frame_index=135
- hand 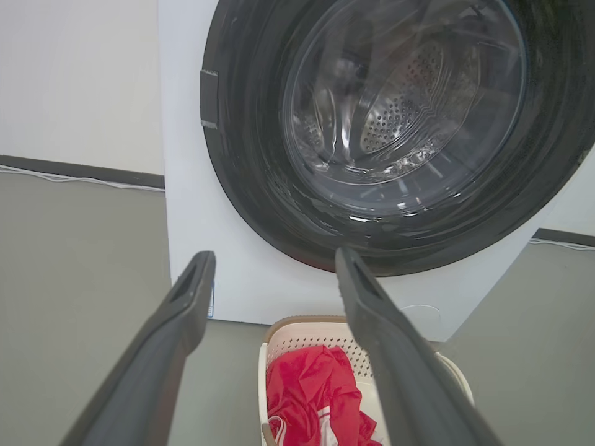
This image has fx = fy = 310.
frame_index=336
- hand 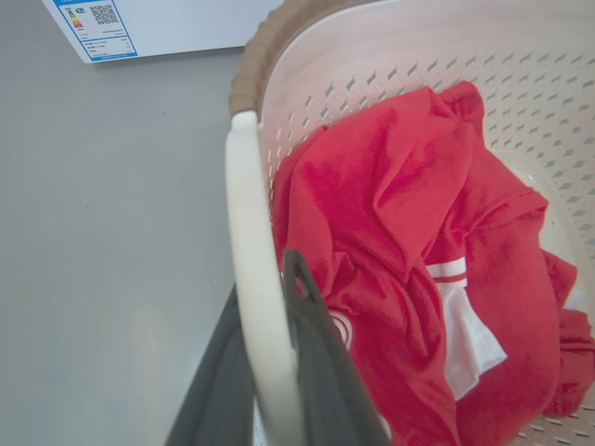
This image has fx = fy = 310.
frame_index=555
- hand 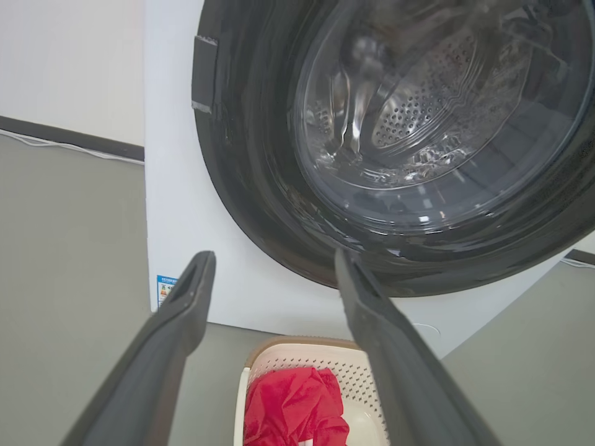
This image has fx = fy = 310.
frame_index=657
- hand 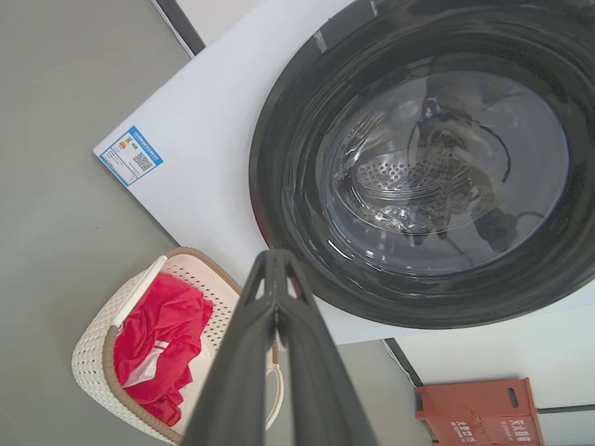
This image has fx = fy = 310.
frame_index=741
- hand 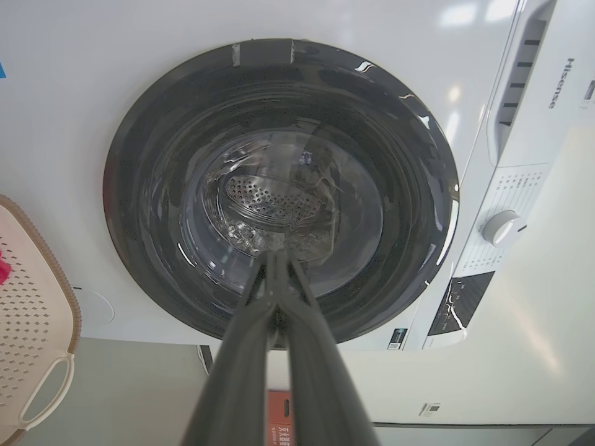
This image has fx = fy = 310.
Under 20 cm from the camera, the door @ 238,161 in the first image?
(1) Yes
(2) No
2
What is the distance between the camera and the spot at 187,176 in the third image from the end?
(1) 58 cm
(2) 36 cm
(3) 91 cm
2
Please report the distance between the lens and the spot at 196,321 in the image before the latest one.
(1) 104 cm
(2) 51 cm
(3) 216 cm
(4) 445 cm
2
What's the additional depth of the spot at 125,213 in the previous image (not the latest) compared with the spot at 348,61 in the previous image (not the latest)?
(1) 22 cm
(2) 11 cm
1
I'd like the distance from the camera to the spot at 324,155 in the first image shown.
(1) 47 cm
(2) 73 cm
1
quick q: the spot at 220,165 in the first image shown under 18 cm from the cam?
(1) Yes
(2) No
2
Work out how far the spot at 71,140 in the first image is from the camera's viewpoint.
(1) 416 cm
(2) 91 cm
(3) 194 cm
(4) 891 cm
2
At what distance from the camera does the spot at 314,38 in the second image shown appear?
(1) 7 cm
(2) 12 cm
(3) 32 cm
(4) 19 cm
2
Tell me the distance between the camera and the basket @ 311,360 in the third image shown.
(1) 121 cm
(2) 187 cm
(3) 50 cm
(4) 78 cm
3
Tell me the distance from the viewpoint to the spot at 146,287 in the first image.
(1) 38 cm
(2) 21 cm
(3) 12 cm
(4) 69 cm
4
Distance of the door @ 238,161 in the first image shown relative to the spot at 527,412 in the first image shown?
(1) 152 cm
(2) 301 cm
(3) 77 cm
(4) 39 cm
3
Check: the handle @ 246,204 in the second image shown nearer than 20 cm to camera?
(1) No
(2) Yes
2
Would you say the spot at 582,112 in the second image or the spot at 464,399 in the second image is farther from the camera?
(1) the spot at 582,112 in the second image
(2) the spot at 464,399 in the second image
1
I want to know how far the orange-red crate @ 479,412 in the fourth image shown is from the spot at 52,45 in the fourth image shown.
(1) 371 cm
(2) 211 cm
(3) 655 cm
2
